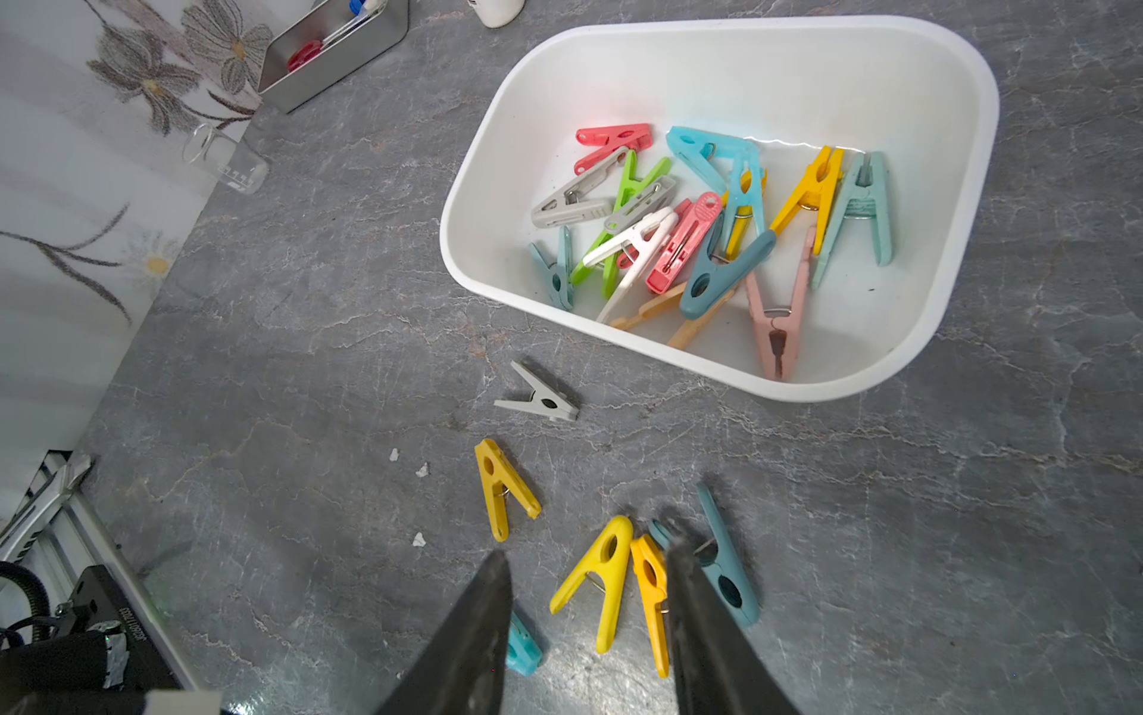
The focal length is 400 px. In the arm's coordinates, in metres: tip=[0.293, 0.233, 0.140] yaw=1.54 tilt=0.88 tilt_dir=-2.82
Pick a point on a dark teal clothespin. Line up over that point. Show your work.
Dark teal clothespin: pixel (726, 569)
Going straight down, the gripper lands at: (676, 540)
Offset right in the picture ≈ 0.023 m
Offset up in the picture ≈ -0.010 m
Picture right, in the arm's axes = (cos(yaw), sin(yaw)) = (cos(1.54), sin(1.54)) = (0.031, 1.000)
Picture up, in the arm's axes = (-sin(yaw), cos(yaw)) = (-1.000, 0.031)
Move = offset right × picture right + offset up × picture up = 0.023 × (0.031, 1.000) + (-0.010) × (-1.000, 0.031) = (0.011, 0.023) m
Target = tip + move = (0.293, 0.233) + (0.011, 0.023) = (0.304, 0.256) m
Distance to move = √(0.011² + 0.023²) = 0.025 m
Lined up before moving (within 0.02 m)? 0.025 ≥ 0.02, so no
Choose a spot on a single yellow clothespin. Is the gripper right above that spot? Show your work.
Single yellow clothespin: pixel (503, 489)
Going straight down, the gripper lands at: (676, 540)
Offset right in the picture ≈ -0.105 m
Offset up in the picture ≈ 0.023 m
Picture right, in the arm's axes = (cos(yaw), sin(yaw)) = (cos(1.54), sin(1.54)) = (0.031, 1.000)
Picture up, in the arm's axes = (-sin(yaw), cos(yaw)) = (-1.000, 0.031)
Move = offset right × picture right + offset up × picture up = -0.105 × (0.031, 1.000) + 0.023 × (-1.000, 0.031) = (-0.026, -0.104) m
Target = tip + move = (0.293, 0.233) + (-0.026, -0.104) = (0.267, 0.129) m
Distance to move = √((-0.026)² + (-0.104)²) = 0.107 m
Lined up (within 0.02 m)? 0.107 ≥ 0.02, so no
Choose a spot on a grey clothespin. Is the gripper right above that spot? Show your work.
Grey clothespin: pixel (542, 402)
Going straight down, the gripper lands at: (676, 540)
Offset right in the picture ≈ -0.074 m
Offset up in the picture ≈ 0.070 m
Picture right, in the arm's axes = (cos(yaw), sin(yaw)) = (cos(1.54), sin(1.54)) = (0.031, 1.000)
Picture up, in the arm's axes = (-sin(yaw), cos(yaw)) = (-1.000, 0.031)
Move = offset right × picture right + offset up × picture up = -0.074 × (0.031, 1.000) + 0.070 × (-1.000, 0.031) = (-0.072, -0.072) m
Target = tip + move = (0.293, 0.233) + (-0.072, -0.072) = (0.221, 0.161) m
Distance to move = √((-0.072)² + (-0.072)²) = 0.102 m
Lined up (within 0.02 m)? 0.102 ≥ 0.02, so no
